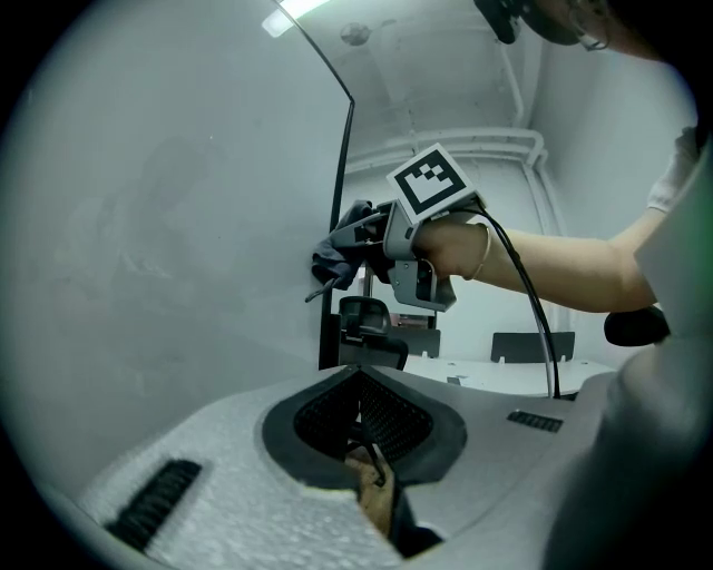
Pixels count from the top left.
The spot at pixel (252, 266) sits one hundred fifty-six millimetres from the camera.
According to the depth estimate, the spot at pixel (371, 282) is one thousand nine hundred twenty-two millimetres from the camera.
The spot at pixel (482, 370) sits nine hundred fifty-three millimetres from the camera.
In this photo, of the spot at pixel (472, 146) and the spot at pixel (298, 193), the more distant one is the spot at pixel (472, 146).
